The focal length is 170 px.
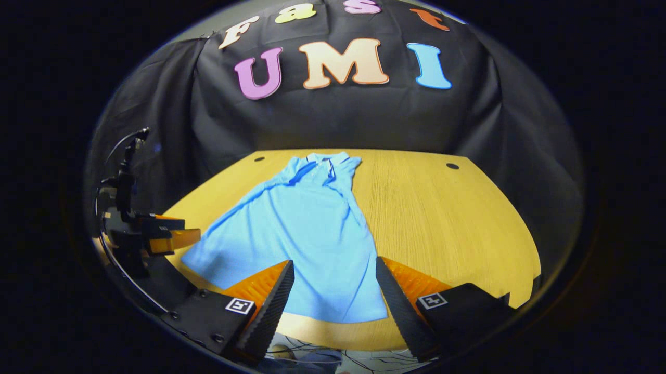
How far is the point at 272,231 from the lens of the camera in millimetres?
325

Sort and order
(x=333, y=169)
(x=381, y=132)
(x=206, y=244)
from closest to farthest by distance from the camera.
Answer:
(x=206, y=244)
(x=333, y=169)
(x=381, y=132)

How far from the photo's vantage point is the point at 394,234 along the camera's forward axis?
0.964 ft

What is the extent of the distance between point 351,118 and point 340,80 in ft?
0.68

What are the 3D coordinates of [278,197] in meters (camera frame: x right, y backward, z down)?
(-0.149, -0.433, 0.019)

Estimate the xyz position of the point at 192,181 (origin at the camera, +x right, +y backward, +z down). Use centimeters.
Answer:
(-94.1, -80.7, -7.6)

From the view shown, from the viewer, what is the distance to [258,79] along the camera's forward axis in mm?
552

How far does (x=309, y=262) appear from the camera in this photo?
260mm

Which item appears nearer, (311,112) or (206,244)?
(206,244)

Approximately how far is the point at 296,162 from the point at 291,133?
0.806 ft

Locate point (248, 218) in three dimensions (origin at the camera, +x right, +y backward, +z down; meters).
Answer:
(-0.206, -0.362, 0.076)

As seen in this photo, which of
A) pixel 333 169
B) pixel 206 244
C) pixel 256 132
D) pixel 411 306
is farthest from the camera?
pixel 256 132

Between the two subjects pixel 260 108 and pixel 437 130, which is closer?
pixel 437 130

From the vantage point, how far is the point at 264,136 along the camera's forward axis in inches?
30.55

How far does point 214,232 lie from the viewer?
1.070 ft

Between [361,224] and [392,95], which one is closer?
[361,224]

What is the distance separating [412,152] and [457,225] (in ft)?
1.55

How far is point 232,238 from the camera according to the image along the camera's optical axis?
0.31 meters

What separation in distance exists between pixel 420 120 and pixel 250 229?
0.75 m

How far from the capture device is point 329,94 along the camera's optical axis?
59.6 cm

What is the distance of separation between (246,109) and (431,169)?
2.891ft

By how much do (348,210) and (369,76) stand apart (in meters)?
0.61

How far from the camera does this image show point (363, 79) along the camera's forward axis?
52.5cm
